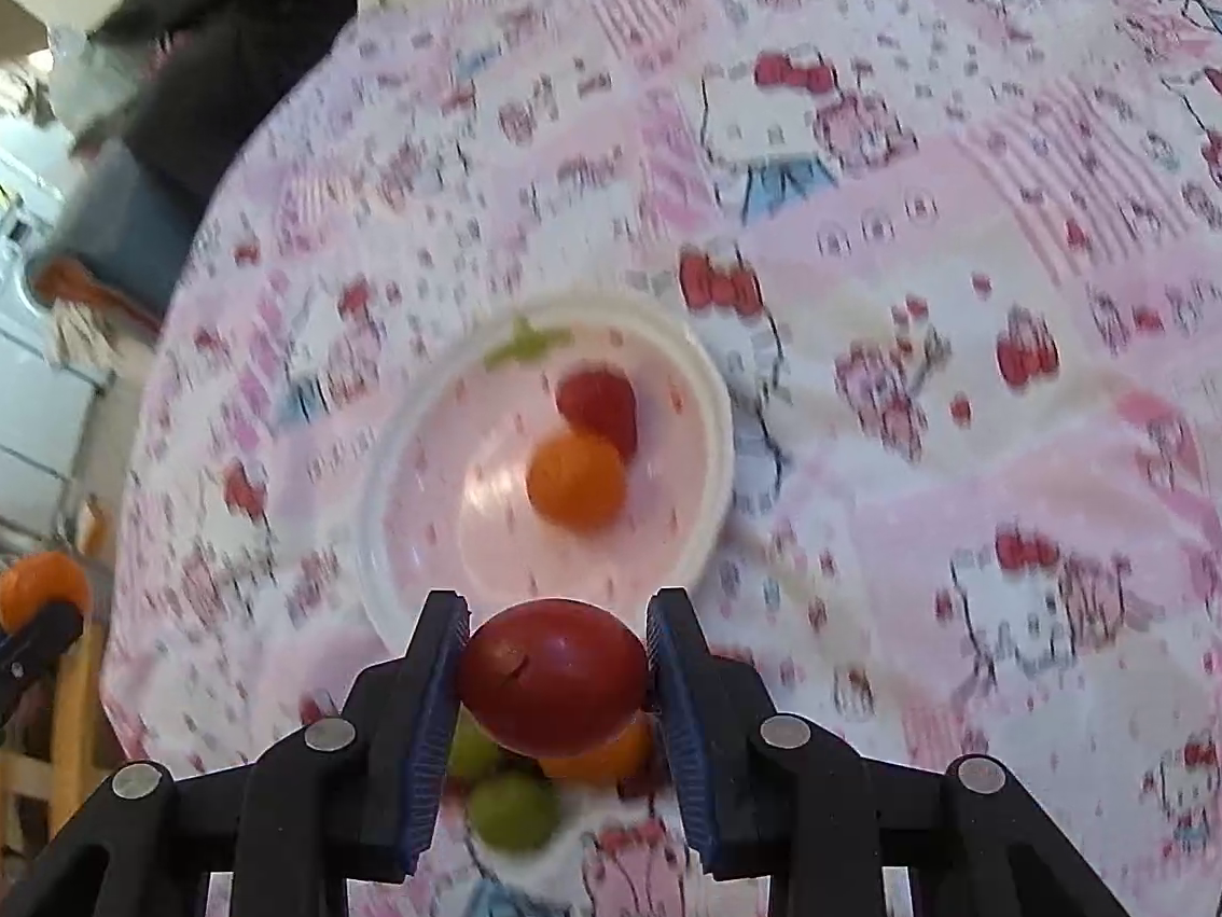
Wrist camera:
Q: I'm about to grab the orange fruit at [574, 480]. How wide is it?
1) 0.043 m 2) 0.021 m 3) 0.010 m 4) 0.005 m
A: 1) 0.043 m
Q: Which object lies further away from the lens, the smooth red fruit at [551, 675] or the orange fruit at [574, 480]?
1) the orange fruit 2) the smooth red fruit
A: 1) the orange fruit
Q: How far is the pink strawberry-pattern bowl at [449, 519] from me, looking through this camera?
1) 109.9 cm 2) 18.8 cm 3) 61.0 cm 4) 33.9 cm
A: 4) 33.9 cm
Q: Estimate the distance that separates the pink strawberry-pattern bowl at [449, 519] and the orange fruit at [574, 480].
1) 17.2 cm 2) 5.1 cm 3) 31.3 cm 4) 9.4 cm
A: 4) 9.4 cm
